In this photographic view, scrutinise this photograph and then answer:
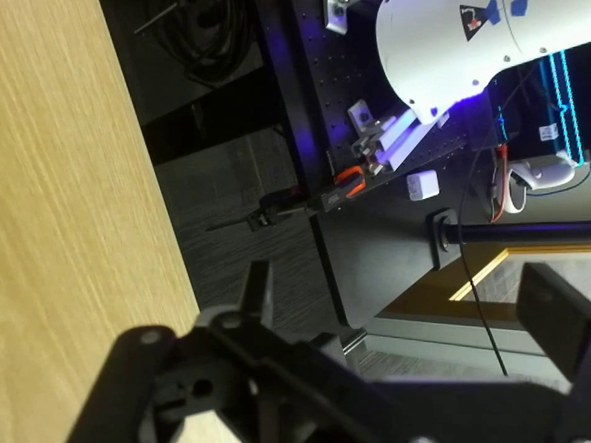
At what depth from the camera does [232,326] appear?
0.113 meters

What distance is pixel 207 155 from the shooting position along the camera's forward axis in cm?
135.2

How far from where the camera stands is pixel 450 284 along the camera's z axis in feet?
6.145

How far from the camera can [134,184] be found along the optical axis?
38.1 centimetres

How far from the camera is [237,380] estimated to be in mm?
112

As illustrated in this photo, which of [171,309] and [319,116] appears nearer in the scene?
[171,309]

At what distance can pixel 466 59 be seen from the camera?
0.502 m

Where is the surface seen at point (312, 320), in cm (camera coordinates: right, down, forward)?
(6.2, 34.9, 160.5)

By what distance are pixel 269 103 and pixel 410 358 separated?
165.1cm

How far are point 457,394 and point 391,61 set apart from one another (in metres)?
0.512

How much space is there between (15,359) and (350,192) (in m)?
0.367

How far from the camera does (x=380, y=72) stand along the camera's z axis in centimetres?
61.8

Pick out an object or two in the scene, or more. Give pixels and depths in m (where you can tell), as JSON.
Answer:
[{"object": "orange-and-black clamp", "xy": [331, 197], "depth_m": 0.493}, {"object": "worktop", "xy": [40, 215], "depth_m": 0.333}, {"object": "slotted metal rail", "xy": [414, 144]}, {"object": "black perforated plate", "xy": [332, 71], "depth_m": 0.556}]

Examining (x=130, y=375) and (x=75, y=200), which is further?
(x=75, y=200)

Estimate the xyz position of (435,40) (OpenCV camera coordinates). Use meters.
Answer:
(0.157, -0.203, 0.505)

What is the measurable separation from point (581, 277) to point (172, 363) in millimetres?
2510

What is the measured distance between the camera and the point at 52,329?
33.2cm

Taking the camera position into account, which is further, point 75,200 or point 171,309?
point 171,309
